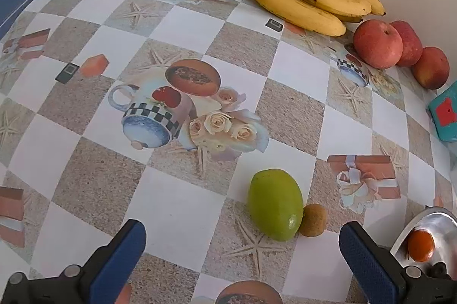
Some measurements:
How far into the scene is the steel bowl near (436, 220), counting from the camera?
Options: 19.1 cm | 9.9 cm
19.1 cm
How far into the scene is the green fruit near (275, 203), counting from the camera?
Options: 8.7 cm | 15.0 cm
15.0 cm
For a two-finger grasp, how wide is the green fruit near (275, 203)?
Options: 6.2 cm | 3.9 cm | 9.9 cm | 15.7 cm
3.9 cm
